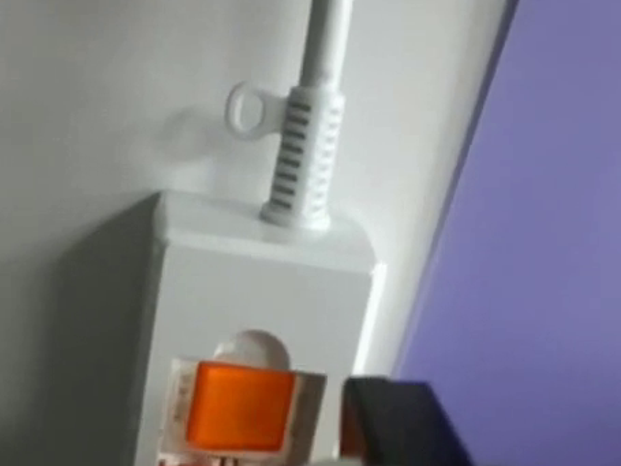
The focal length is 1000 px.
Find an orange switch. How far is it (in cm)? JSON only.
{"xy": [240, 407], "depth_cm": 21.9}
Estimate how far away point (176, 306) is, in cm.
20.7
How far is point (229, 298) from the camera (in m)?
0.207
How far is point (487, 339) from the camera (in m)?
0.252
